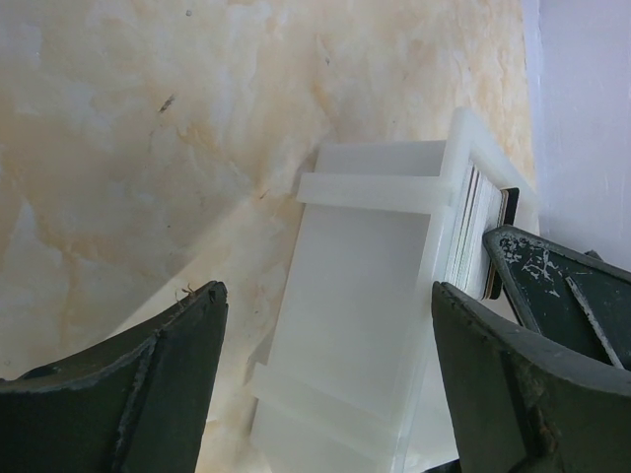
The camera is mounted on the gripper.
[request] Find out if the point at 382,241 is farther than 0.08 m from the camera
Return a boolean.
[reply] true
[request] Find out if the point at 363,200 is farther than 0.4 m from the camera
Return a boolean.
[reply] false
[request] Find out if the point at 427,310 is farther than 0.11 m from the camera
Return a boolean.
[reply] true
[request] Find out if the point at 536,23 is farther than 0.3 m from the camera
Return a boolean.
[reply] true
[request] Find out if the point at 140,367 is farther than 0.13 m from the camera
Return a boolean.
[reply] false
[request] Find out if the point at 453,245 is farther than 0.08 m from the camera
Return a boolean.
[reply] true
